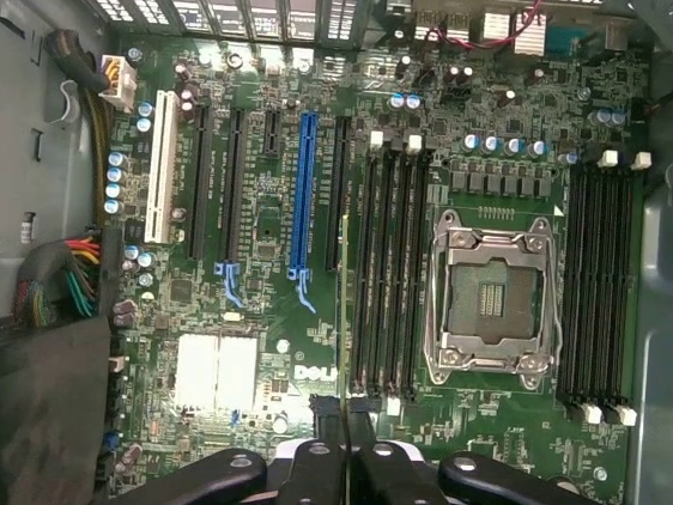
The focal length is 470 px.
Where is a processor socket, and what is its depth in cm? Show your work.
Pixel: (490, 314)
Opposite edges: (488, 371), (497, 230)
Size in pixels = √((497 − 488)² + (371 − 230)²) = 141 px
Actual size ≈ 8.3 cm
Depth = focal length × actual size / size in pixels = 470 × 8.3 / 141 = 27.7 cm
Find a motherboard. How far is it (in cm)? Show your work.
Pixel: (477, 171)
Opposite edges: (123, 264), (636, 276)
Size in pixels = √((636 − 123)² + (276 − 264)²) = 513 px
Actual size ≈ 30.4 cm
Depth = focal length × actual size / size in pixels = 470 × 30.4 / 513 = 27.9 cm
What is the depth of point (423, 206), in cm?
27.9
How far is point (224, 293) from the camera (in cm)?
27.7
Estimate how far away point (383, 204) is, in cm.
27.8
